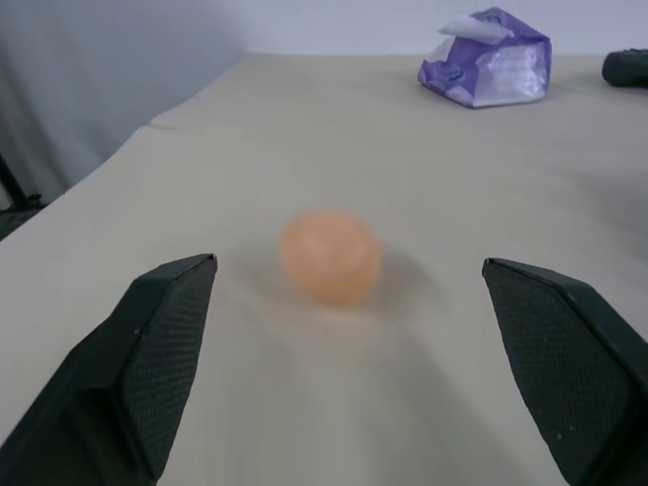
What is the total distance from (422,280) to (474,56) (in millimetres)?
381

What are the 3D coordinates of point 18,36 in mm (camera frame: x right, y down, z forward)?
(-665, -456, 866)

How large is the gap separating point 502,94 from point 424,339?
38.9 centimetres

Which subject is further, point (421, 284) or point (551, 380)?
point (421, 284)

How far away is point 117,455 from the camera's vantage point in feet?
0.200

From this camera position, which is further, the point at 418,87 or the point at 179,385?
the point at 418,87

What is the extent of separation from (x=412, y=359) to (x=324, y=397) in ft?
0.127

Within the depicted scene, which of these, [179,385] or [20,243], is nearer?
[179,385]

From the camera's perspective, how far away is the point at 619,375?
2.32 inches

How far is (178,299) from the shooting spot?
3.02 inches

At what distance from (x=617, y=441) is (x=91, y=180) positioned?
34.6 centimetres

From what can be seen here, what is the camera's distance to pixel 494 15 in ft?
1.517

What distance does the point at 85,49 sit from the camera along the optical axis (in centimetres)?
85.4

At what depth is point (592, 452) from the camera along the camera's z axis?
63 millimetres

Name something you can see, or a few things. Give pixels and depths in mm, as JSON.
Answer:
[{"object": "egg", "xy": [332, 255], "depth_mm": 173}]

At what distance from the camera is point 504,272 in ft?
0.305

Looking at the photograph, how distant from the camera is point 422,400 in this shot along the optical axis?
135 mm

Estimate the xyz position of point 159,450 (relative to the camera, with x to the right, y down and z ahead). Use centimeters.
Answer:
(-2.8, 3.5, 6.8)
